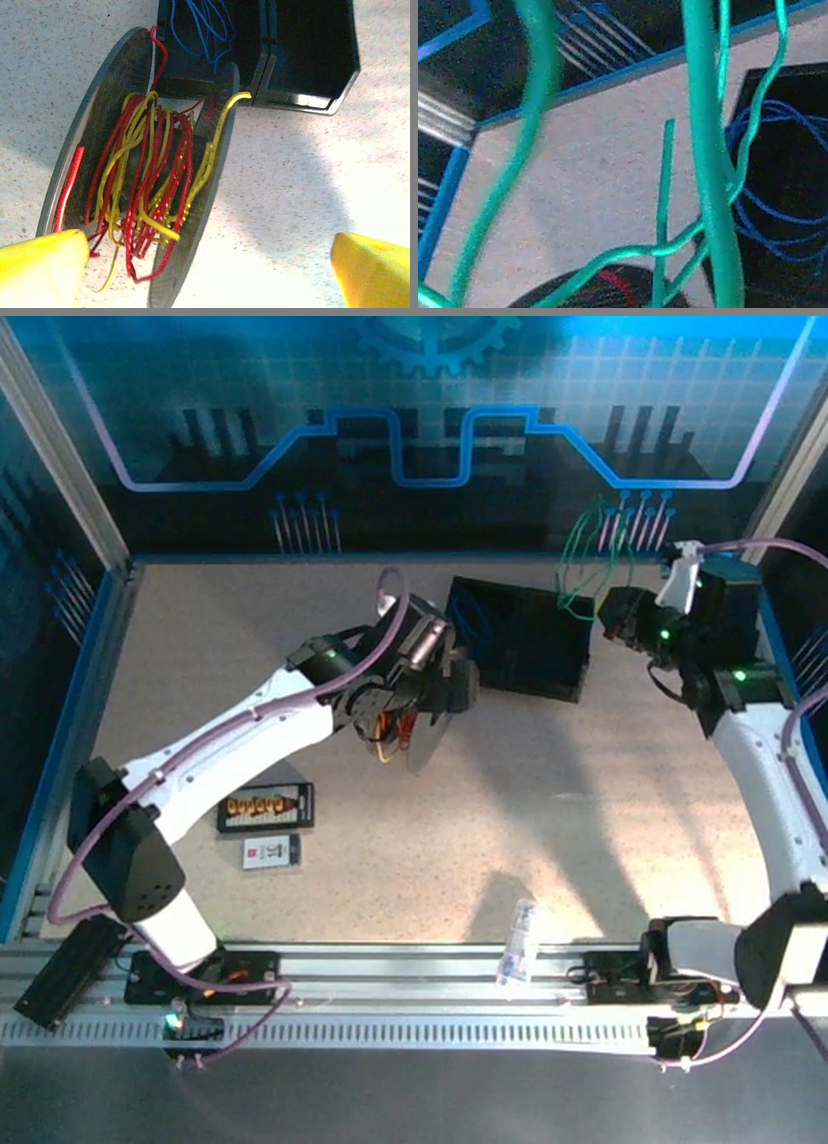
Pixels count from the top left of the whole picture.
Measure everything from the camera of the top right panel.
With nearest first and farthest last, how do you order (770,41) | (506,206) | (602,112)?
(770,41) → (602,112) → (506,206)

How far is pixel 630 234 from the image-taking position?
22.74 inches

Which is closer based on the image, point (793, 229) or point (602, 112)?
point (793, 229)

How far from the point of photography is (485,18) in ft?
2.365

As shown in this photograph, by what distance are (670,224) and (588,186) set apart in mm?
153

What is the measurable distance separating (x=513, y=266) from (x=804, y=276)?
1.310 feet

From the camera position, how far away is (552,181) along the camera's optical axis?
0.723 m

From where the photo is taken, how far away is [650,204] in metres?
0.575

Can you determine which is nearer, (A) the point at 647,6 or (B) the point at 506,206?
(A) the point at 647,6

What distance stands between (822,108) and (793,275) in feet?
0.419

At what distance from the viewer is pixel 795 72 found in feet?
1.328

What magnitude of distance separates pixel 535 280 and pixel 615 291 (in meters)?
0.324

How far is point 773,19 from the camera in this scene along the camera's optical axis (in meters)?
0.577

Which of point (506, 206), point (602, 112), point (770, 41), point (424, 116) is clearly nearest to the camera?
point (770, 41)

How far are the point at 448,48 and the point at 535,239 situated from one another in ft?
0.978

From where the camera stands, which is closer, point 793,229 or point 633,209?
point 793,229

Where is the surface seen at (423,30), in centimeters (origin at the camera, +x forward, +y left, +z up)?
(77.7, 25.7, 16.2)

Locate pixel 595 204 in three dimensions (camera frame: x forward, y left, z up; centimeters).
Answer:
(64.0, 2.9, -5.5)

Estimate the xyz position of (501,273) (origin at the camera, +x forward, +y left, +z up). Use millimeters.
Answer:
(716, 142, -142)

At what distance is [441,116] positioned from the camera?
3.158 ft

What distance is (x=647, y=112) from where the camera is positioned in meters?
0.646

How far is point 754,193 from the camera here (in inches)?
16.87

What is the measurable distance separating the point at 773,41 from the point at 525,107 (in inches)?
16.31
